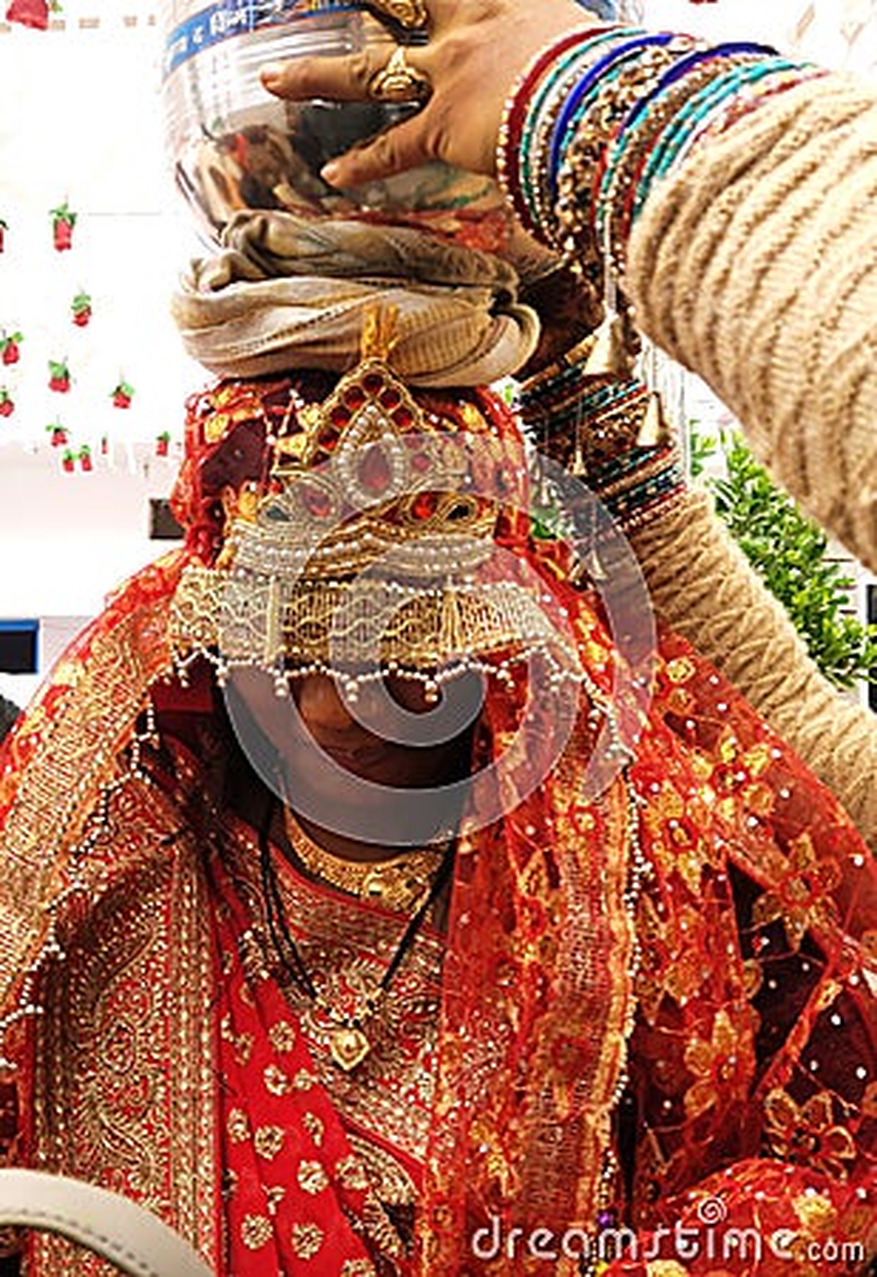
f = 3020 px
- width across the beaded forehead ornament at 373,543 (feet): 0.5
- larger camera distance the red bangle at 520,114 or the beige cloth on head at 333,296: beige cloth on head
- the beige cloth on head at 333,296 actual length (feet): 0.5
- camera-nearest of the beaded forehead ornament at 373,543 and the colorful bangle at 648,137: colorful bangle
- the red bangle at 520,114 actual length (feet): 0.2
